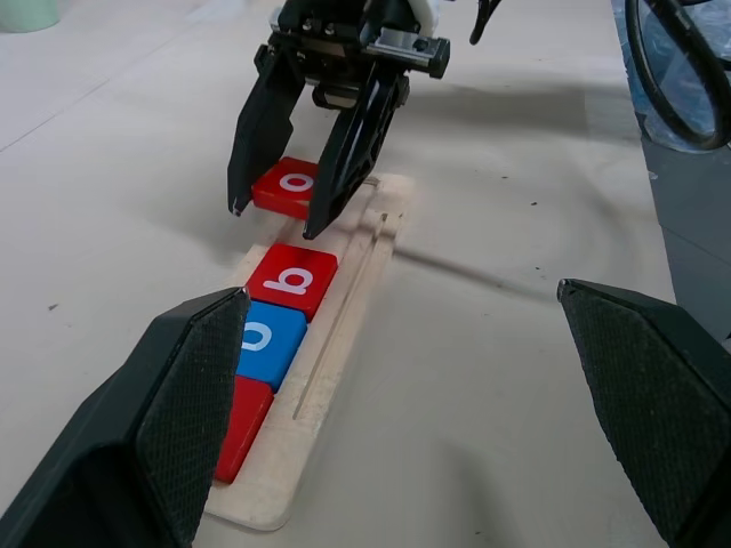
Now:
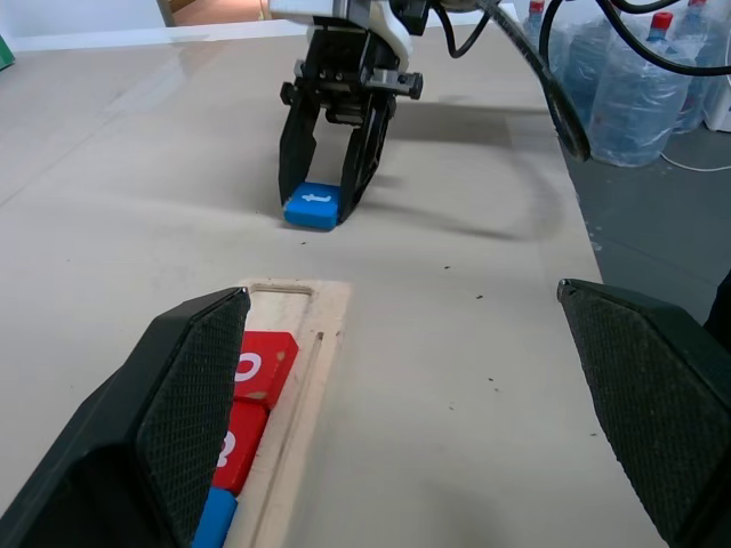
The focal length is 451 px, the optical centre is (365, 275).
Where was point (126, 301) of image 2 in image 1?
[206, 191]
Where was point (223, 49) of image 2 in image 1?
out of view
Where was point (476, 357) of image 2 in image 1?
[544, 280]
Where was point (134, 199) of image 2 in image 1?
[214, 102]
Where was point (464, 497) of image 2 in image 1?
[522, 396]
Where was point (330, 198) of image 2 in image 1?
moved
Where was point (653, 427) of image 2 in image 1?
on the gripper
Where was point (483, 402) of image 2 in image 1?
[548, 319]
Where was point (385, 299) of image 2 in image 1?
[457, 218]
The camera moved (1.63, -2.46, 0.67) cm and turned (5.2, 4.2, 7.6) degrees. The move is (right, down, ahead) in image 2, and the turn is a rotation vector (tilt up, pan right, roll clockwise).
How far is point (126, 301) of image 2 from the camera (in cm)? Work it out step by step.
Match in image 1: (206, 191)
Lens distortion: small
With the camera's turn undone = (206, 191) rotated by (-5.2, -4.2, -7.6) degrees = (162, 255)
Parallax in y = 255 - 301 = -46 px
Pixels from centre = 255 - 275 = -20 px
Depth = (focal length · move down - pixels from centre · move ahead) / parallax = (451 · (-2.46) - (-20) · 0.67) / (-46) = (-1109.46 - (-13.4)) / (-46) = -1096.06 / (-46) = 23.8 cm
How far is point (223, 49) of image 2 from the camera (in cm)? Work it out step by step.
Match in image 1: out of view, so can't triangulate
Depth ≈ 55.7 cm
